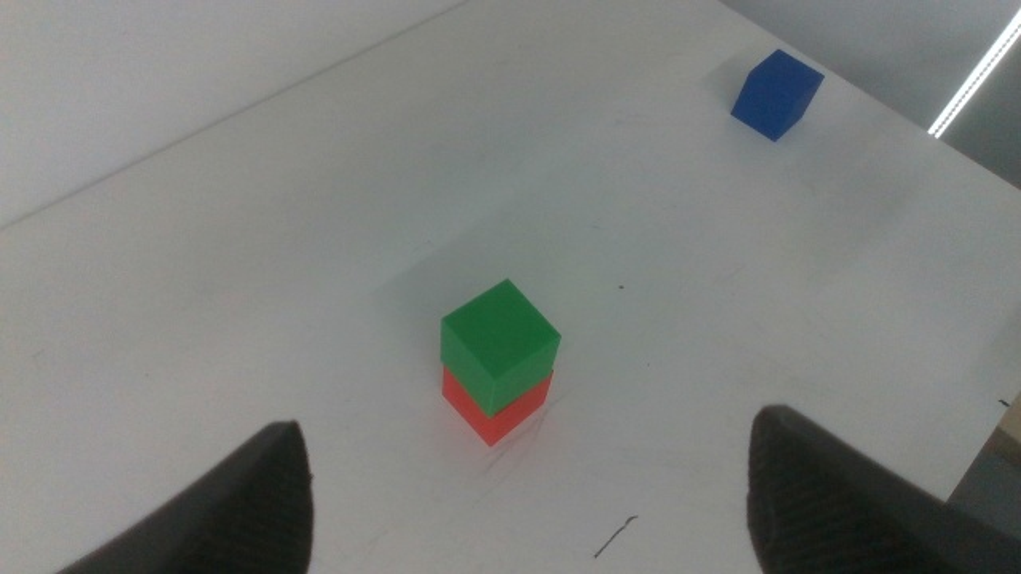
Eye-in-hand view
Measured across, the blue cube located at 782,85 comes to 0.060 m.
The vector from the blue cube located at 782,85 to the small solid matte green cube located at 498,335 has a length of 0.405 m.
